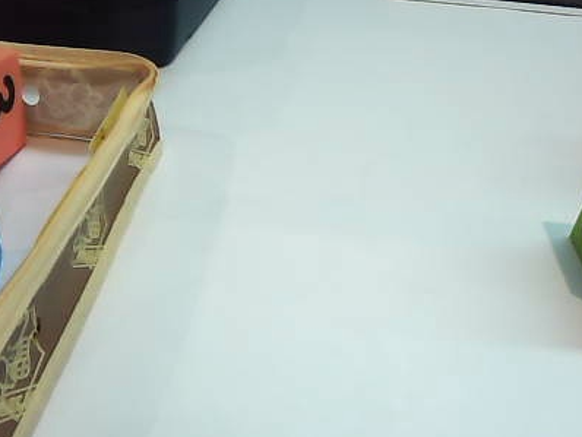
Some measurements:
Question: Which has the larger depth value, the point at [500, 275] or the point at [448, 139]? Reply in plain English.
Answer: The point at [448, 139], by depth.

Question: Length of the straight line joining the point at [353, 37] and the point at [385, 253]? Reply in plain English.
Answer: Around 247 mm, point to point.

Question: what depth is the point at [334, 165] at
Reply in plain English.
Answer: Approximately 367 mm.

